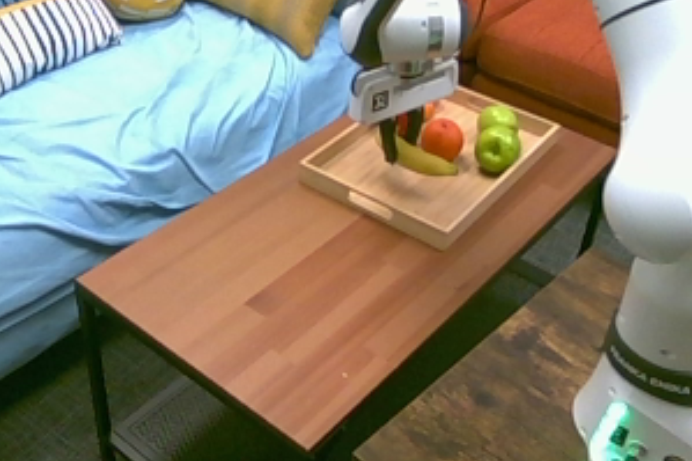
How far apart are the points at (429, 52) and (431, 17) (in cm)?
4.9
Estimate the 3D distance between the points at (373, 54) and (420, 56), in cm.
7.5
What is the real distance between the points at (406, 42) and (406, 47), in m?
0.007
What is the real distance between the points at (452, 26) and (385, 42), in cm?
10.0
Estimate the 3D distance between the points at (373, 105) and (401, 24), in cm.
18.7
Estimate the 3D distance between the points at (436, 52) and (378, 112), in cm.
16.9
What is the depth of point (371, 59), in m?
1.255
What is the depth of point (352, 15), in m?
1.260
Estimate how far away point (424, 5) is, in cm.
125.8
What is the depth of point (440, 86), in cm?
146.6
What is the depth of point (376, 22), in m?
1.208
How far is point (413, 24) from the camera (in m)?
1.248
